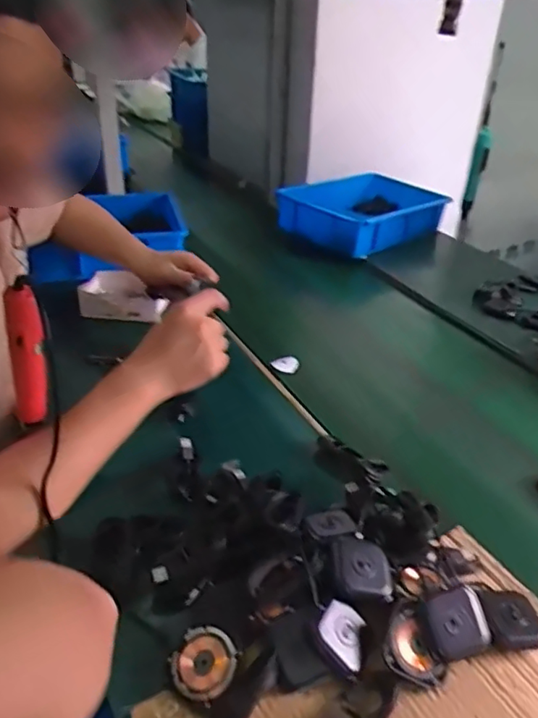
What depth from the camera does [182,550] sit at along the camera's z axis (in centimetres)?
55.9

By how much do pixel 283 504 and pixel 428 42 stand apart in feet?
3.77

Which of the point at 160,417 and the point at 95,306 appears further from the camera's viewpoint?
the point at 95,306

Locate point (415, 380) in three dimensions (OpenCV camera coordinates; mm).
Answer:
(239, 35, 902)

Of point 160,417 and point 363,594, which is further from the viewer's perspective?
point 160,417

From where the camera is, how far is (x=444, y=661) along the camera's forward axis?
47.5cm

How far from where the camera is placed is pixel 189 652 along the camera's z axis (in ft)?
1.57

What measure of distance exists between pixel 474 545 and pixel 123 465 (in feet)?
1.35

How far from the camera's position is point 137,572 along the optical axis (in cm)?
55.5

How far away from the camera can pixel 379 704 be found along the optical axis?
1.485 feet

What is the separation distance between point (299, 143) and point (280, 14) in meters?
0.30

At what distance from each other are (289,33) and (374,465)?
46.57 inches

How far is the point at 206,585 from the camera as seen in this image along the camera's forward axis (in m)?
0.54

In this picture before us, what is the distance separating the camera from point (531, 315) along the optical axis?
3.376ft

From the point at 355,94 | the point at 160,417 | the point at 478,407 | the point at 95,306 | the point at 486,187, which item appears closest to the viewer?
the point at 160,417

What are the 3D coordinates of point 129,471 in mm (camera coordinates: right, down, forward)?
(-165, 134, 682)

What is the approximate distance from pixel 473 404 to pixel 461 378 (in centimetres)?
6.3

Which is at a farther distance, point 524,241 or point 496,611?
point 524,241

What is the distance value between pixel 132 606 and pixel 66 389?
0.45m

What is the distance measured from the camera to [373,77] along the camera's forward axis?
1.32 meters

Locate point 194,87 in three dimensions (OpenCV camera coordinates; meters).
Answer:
(-0.268, -0.982, 2.033)

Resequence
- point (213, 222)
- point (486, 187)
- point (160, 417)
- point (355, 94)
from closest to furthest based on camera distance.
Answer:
point (160, 417) → point (355, 94) → point (213, 222) → point (486, 187)

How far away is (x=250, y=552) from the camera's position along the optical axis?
0.55m
